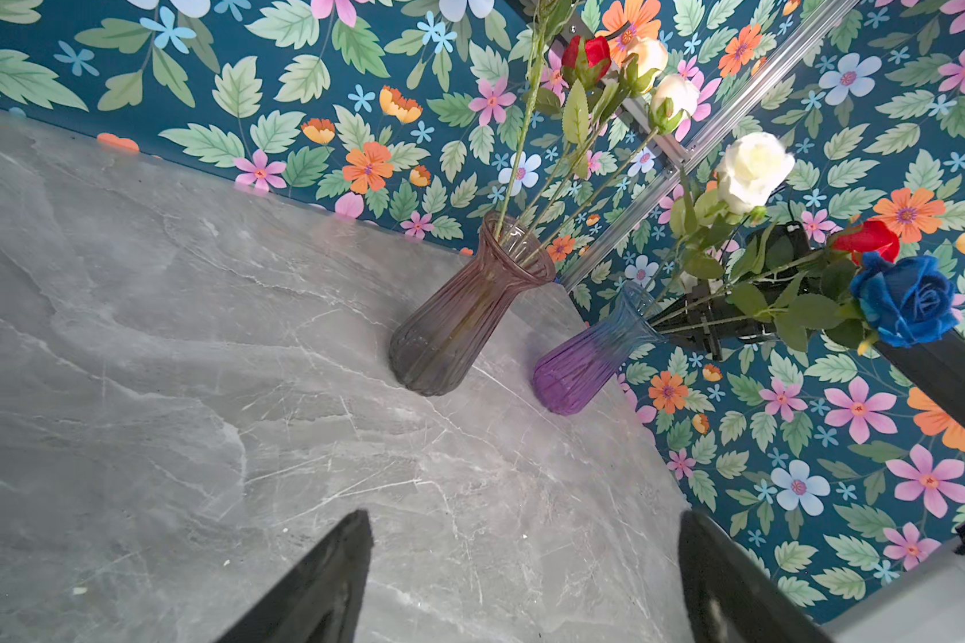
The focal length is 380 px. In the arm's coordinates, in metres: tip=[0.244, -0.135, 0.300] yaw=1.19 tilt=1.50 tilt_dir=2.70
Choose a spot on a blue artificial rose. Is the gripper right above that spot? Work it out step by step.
Blue artificial rose: pixel (901, 320)
Going straight down, the gripper lands: below the image
Offset right in the image ≈ 0.344 m
Offset up in the image ≈ 0.251 m
Image right, in the arm's axes = (cos(yaw), sin(yaw)) = (cos(1.19), sin(1.19)) = (0.372, 0.928)
Image up, in the arm's axes = (-sin(yaw), cos(yaw)) = (-0.928, 0.372)
Move = offset right * image right + offset up * image up = 0.344 * (0.372, 0.928) + 0.251 * (-0.928, 0.372) = (-0.105, 0.413) m
New position = tip + move = (0.244, -0.135) + (-0.105, 0.413) = (0.139, 0.278) m
Length of the move = sqrt((-0.105)^2 + 0.413^2) = 0.426 m
Lined up (within 0.02 m)? 0.426 >= 0.02, so no
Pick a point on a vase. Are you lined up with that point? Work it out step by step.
Vase: pixel (438, 342)
Going straight down, the gripper lands: below the image
Offset right in the image ≈ 0.023 m
Offset up in the image ≈ 0.304 m
Image right, in the arm's axes = (cos(yaw), sin(yaw)) = (cos(1.19), sin(1.19)) = (0.372, 0.928)
Image up, in the arm's axes = (-sin(yaw), cos(yaw)) = (-0.928, 0.372)
Move = offset right * image right + offset up * image up = 0.023 * (0.372, 0.928) + 0.304 * (-0.928, 0.372) = (-0.274, 0.134) m
New position = tip + move = (0.244, -0.135) + (-0.274, 0.134) = (-0.030, -0.001) m
Length of the move = sqrt((-0.274)^2 + 0.134^2) = 0.305 m
Lined up (within 0.02 m)? 0.305 >= 0.02, so no
